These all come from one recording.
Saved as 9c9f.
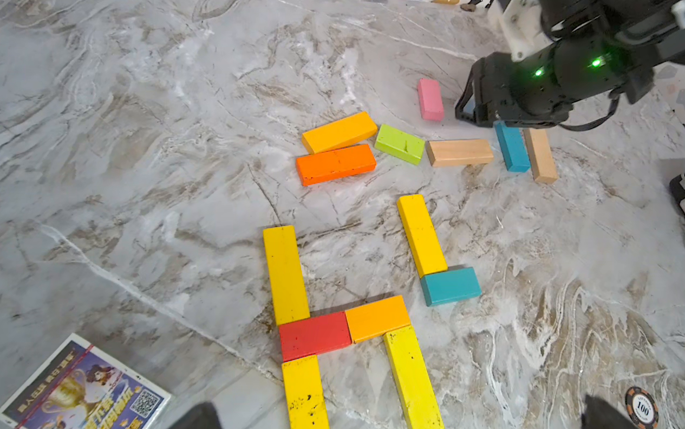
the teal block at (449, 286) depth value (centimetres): 37.4
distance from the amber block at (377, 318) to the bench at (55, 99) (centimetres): 39.0
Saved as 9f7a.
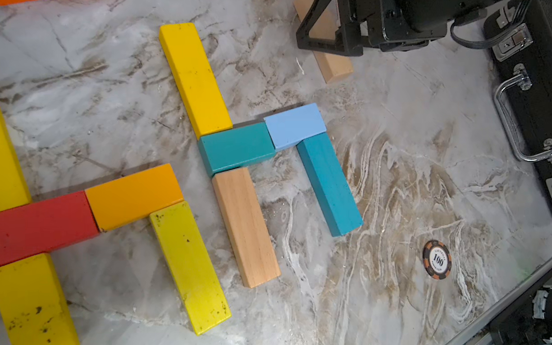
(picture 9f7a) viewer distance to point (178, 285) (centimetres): 20.6
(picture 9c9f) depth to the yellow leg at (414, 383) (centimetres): 32.8
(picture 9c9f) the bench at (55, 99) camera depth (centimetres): 42.6
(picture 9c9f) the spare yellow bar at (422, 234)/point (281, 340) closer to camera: point (281, 340)
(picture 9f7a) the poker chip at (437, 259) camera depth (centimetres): 33.1
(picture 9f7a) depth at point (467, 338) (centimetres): 32.1
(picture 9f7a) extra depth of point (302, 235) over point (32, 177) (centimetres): 7.2
